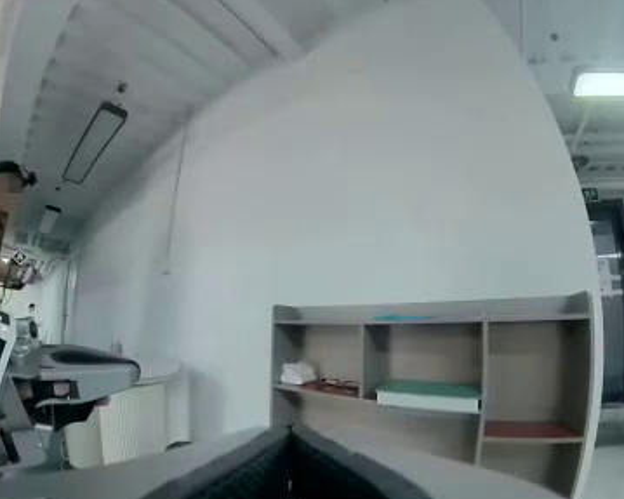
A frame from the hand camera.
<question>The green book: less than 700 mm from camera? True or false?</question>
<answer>True</answer>
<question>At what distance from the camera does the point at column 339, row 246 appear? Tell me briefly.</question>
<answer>The camera sees the point at column 339, row 246 at a depth of 920 mm.</answer>
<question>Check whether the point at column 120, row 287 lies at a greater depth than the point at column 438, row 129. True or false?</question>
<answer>True</answer>
